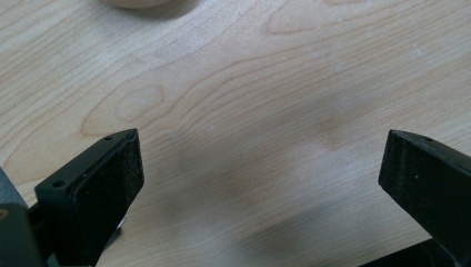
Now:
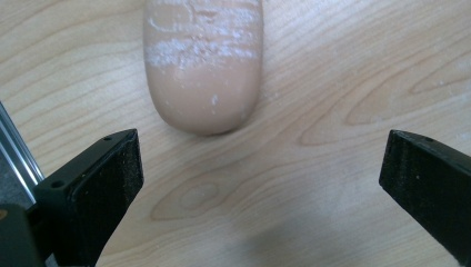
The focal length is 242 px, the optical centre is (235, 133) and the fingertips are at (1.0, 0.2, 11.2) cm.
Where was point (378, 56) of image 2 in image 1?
out of view
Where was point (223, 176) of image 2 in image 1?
[169, 76]
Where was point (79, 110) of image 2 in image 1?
out of view
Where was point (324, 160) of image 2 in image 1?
[299, 54]
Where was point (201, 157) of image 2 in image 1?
[144, 49]
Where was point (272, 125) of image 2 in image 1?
[230, 4]
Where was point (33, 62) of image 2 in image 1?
out of view
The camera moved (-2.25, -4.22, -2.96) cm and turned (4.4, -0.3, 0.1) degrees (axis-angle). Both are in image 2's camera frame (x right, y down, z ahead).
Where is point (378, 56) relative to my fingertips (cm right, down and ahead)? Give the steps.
Match in image 1: out of view, so can't triangulate
Estimated depth ≈ 13.0 cm
Right of the camera = (x - centre x) · depth / focal length = (378 - 235) · 13.0 / 242 = 7.7 cm
Down from the camera = (y - centre y) · depth / focal length = (56 - 133) · 13.0 / 242 = -4.1 cm
Offset = (right, down, depth) - fingertips = (7.7, -4.1, 13.0) - (1.0, 0.2, 11.2) = (6.7, -4.3, 1.8) cm
If I closed now, would that point be between the fingertips? no
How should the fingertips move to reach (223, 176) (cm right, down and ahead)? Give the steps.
Match in image 1: (169, 76)
Lens distortion: small
With the camera's turn undone = (169, 76) rotated by (-4.4, 0.3, -0.1) degrees = (171, 95)
Shift in y = 95 - 176 = -81 px
Pixels from centre = 95 - 133 = -38 px
Depth = (focal length · move down - pixels from centre · move ahead) / shift = (242 · (-4.22) - (-38) · (-2.96)) / (-81) = (-1021.24 - 112.48) / (-81) = -1133.72 / (-81) = 14.0 cm
Right of the camera = (x - centre x) · depth / focal length = (223 - 235) · 14.0 / 242 = -0.7 cm
Down from the camera = (y - centre y) · depth / focal length = (176 - 133) · 14.0 / 242 = 2.5 cm
Offset = (right, down, depth) - fingertips = (-0.7, 2.5, 14.0) - (1.0, 0.2, 11.2) = (-1.7, 2.3, 2.8) cm
If I closed now, would that point be between the fingertips? no
